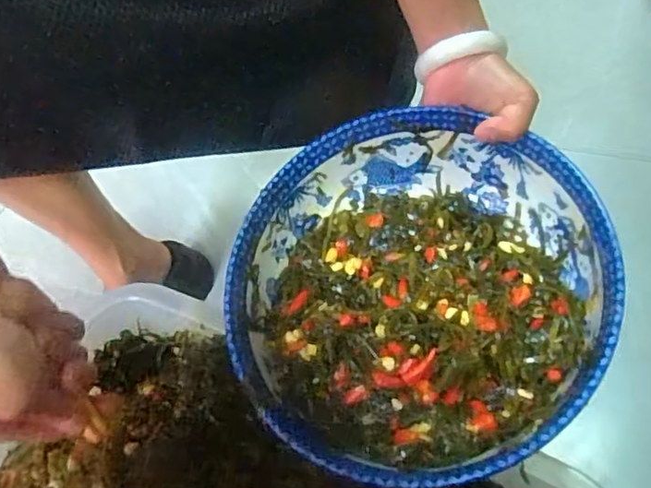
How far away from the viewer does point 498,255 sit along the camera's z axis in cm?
42.6

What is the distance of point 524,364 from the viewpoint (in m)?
0.381

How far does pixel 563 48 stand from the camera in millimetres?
1255

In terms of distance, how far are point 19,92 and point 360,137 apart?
0.260m

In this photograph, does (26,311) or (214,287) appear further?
(214,287)

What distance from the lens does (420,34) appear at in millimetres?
409

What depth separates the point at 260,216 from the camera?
0.434 m

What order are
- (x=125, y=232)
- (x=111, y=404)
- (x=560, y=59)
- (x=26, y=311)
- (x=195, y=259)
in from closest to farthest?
(x=26, y=311)
(x=111, y=404)
(x=125, y=232)
(x=195, y=259)
(x=560, y=59)

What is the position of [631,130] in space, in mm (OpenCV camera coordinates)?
(561, -210, 1047)

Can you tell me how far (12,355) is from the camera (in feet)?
1.067

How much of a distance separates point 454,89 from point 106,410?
1.041 feet

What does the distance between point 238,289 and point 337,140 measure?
131 mm

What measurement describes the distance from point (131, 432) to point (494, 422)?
0.719 feet

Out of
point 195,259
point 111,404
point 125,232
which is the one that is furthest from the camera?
point 195,259

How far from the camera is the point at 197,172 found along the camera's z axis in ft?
3.169

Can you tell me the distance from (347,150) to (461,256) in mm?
117

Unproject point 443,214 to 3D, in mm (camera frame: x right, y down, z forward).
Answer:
(90, -24, 448)

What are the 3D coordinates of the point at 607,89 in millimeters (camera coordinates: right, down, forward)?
(565, -311, 1137)

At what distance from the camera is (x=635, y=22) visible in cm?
113.9

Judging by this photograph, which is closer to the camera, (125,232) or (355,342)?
(355,342)

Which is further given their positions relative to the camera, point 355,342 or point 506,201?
point 506,201

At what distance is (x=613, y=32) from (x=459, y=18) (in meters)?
0.977

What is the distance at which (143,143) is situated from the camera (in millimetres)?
513
